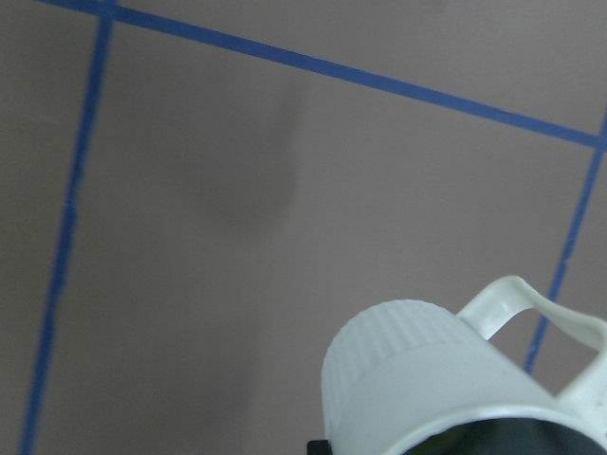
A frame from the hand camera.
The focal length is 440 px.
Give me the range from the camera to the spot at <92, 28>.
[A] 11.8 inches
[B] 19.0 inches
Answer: A
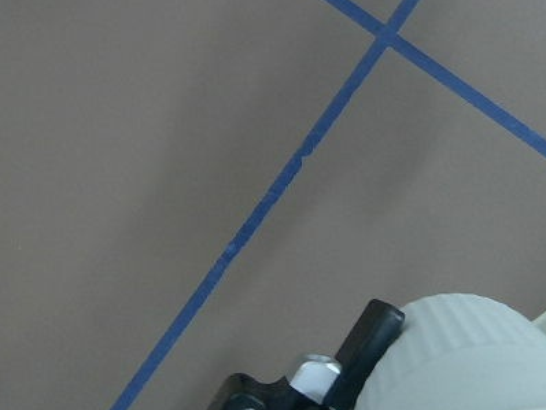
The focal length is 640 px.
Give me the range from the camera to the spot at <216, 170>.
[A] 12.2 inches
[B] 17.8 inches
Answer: B
